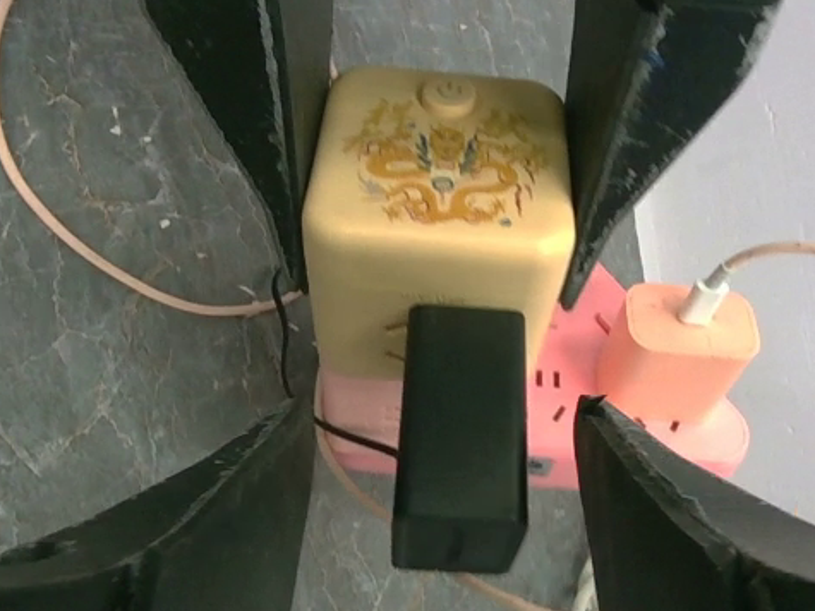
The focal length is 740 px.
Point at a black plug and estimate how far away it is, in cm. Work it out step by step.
Location: (462, 438)
Opposite edges: (457, 573), (470, 307)
Size in the image = sqrt((470 - 457)^2 + (573 - 307)^2) = 266 px
Physical size: about 5.4 cm
Depth = focal length * physical size / size in the image = 740 * 5.4 / 266 = 15.0 cm
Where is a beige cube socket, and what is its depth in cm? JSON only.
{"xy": [440, 206], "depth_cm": 14.9}
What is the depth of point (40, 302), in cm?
20.2
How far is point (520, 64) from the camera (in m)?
0.449
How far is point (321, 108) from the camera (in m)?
0.162
